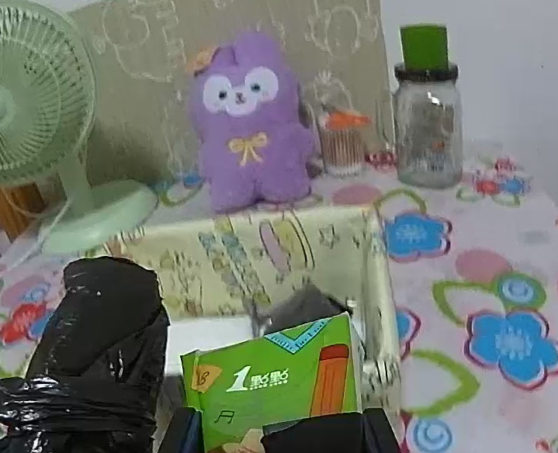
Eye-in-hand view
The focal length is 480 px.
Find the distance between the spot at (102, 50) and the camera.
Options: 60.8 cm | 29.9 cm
60.8 cm
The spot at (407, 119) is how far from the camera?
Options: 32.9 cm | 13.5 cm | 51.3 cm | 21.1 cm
51.3 cm
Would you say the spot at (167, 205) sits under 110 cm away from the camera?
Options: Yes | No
Yes
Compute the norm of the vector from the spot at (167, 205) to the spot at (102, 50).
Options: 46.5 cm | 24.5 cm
24.5 cm
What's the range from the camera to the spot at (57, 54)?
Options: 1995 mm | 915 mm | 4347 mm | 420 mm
420 mm
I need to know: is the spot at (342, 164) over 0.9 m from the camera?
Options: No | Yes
No
